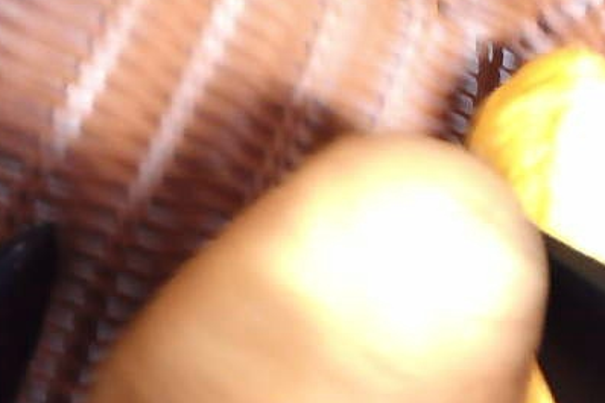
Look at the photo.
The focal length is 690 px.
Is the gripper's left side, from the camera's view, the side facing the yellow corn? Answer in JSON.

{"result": "no"}

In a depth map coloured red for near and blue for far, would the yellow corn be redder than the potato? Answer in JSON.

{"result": "no"}

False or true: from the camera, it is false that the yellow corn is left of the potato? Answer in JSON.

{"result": "true"}

